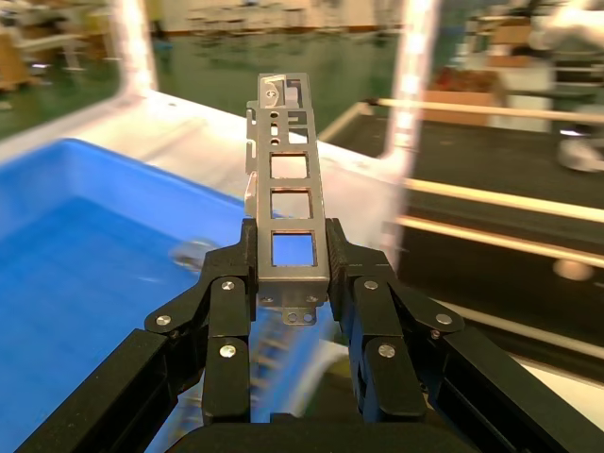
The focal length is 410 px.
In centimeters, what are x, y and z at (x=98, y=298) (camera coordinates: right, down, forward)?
(-18.8, 6.7, 36.3)

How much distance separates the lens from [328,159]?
2.013 ft

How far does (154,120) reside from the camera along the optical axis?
0.66m

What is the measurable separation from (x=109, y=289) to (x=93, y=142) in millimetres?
307

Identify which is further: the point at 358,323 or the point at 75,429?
the point at 358,323

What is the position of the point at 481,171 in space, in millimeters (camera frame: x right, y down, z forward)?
(512, -158, 1225)

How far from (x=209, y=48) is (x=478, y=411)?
21.141 ft

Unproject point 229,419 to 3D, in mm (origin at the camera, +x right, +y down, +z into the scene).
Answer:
(-14, 38, 78)

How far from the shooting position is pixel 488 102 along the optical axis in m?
1.58

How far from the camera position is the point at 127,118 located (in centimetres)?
65.1

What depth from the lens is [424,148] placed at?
4.568ft

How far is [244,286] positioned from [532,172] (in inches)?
51.12

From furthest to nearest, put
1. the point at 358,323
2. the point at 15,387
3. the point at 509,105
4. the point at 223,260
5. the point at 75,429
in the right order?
the point at 509,105 → the point at 15,387 → the point at 223,260 → the point at 358,323 → the point at 75,429

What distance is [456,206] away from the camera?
1.07 metres

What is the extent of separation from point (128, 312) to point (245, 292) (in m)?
0.28

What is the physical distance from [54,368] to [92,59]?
574.4cm

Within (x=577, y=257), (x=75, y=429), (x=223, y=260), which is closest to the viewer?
(x=75, y=429)

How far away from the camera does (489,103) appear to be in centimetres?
158.5

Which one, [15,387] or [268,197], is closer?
[268,197]

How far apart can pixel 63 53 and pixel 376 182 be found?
5.44 meters

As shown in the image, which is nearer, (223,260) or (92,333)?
(223,260)

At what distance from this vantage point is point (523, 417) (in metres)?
0.08

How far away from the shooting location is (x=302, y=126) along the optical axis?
0.19 m
